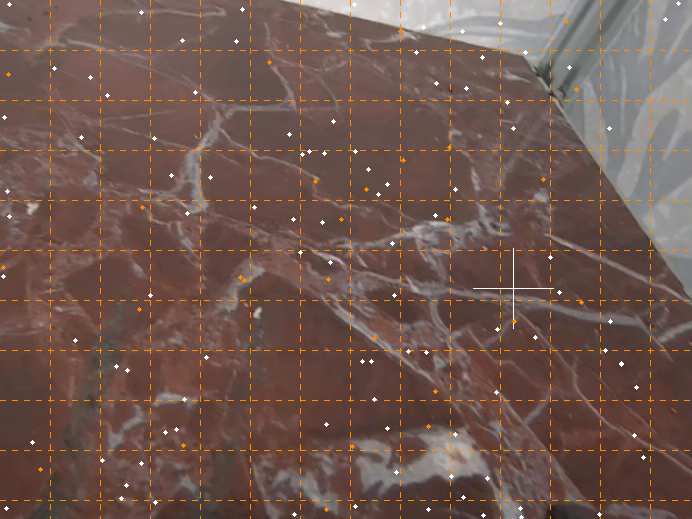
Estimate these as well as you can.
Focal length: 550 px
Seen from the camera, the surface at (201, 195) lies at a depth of 0.252 meters.
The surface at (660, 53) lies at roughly 0.462 meters from the camera.
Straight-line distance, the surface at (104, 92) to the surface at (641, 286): 0.305 meters.
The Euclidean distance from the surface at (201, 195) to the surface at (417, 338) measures 0.113 meters.
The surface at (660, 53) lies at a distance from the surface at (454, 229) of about 0.278 meters.
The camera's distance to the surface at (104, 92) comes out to 0.272 meters.
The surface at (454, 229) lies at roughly 0.304 meters from the camera.
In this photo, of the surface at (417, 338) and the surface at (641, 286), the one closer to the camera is the surface at (417, 338).
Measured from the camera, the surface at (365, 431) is 0.209 meters away.
